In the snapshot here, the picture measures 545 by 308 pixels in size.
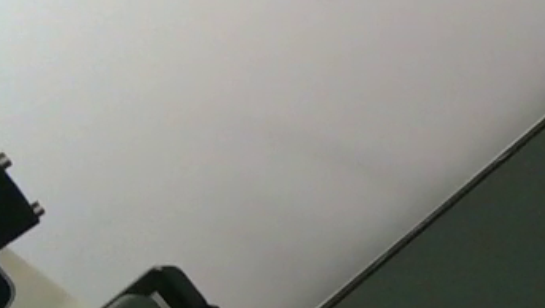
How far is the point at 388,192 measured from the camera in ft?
2.61

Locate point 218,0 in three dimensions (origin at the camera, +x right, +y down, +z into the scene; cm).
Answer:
(-4.6, -14.3, 66.8)

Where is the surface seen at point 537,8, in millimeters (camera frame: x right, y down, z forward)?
(327, -181, 806)

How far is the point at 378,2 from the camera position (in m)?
0.73

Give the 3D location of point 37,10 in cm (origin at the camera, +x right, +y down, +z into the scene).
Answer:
(-18.7, -11.8, 61.9)

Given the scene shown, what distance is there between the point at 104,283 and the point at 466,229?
0.36 meters

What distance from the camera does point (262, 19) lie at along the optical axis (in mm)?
687

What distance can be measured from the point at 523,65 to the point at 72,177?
20.72 inches

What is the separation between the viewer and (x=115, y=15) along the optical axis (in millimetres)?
640

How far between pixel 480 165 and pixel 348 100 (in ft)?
0.70

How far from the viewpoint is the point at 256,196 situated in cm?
73.6

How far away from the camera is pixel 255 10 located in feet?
2.24

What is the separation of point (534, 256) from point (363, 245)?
234 mm

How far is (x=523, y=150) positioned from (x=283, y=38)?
299mm

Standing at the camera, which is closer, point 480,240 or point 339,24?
point 480,240

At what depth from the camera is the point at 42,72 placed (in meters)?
0.63

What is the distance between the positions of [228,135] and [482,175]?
0.28 m

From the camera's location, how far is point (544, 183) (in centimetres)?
68.6

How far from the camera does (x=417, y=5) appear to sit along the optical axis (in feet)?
2.44
